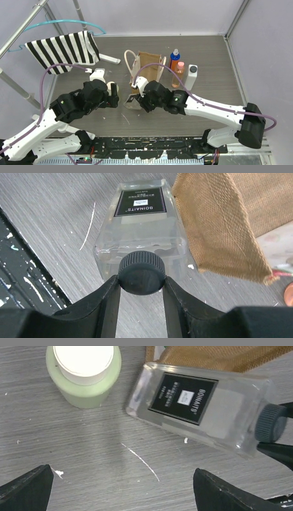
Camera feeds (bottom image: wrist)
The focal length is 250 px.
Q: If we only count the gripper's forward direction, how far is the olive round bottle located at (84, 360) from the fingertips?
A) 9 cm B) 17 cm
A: A
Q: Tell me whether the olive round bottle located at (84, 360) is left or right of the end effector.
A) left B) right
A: A
